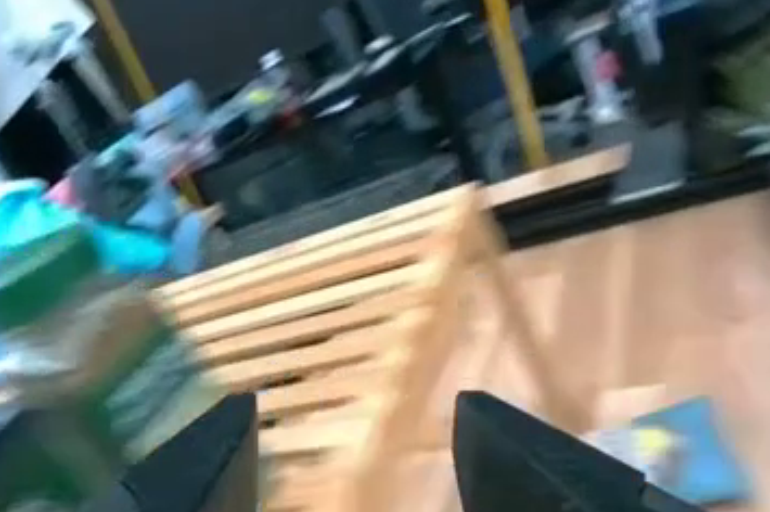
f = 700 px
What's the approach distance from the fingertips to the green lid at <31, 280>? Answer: 9.4 centimeters.
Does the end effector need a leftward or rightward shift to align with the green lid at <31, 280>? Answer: Left.
